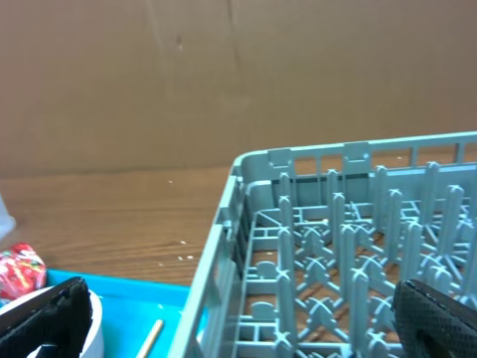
Distance the end effector must still advance to come level with the dish rack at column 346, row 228, in inches? 6.0 inches
Estimate depth: the red wrapper. In inches, please. 15.3 inches
From the end effector's own viewpoint, up or down to point at the teal tray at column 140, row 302? down
How far must the end effector move forward until its tips are level with the teal tray, in inches? 7.3 inches
